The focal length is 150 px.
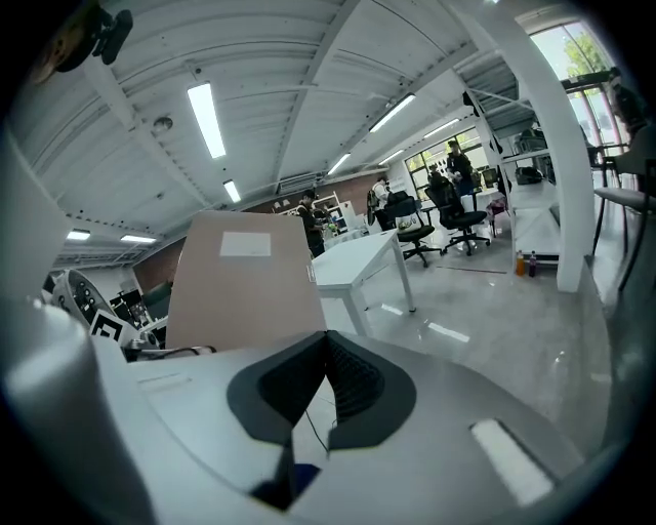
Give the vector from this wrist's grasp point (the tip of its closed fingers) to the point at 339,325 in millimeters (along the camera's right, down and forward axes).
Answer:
(130, 652, 1453)

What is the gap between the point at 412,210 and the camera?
7.347 ft

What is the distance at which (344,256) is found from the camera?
0.966 m

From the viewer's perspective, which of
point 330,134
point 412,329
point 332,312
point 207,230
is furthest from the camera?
point 330,134

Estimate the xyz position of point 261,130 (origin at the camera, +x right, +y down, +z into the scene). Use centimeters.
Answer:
(-113.6, -219.8, 209.6)

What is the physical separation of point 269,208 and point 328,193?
2.152 metres

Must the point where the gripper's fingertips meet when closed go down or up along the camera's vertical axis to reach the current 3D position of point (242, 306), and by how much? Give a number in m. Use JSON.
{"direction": "down", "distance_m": 0.030}

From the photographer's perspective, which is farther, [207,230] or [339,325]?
[339,325]

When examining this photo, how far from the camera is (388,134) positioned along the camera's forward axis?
12.355ft

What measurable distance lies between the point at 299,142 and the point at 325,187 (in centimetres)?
242.6

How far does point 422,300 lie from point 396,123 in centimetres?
450.1

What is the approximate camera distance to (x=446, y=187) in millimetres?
1903

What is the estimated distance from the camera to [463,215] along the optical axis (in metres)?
1.816

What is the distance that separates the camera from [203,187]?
278.7cm

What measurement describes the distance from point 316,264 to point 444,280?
1.437 meters

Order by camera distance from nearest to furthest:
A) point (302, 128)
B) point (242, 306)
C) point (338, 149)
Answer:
point (242, 306)
point (302, 128)
point (338, 149)

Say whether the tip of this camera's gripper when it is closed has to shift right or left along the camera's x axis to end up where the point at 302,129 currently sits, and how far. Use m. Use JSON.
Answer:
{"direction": "left", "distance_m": 0.495}

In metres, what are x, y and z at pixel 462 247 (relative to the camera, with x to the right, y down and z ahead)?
(2.039, -0.169, 1.917)

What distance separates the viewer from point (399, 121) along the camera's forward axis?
308.1 centimetres

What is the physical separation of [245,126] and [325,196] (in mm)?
3695

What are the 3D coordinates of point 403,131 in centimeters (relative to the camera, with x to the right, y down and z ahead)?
(230.9, -390.5, 370.4)

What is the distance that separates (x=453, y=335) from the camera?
865 millimetres

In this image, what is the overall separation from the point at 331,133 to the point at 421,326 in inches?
159.58

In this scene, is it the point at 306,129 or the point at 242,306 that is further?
the point at 306,129

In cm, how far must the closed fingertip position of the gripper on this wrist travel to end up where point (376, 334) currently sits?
135.0

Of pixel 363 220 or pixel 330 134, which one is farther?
pixel 363 220

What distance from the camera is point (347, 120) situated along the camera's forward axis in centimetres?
268.3
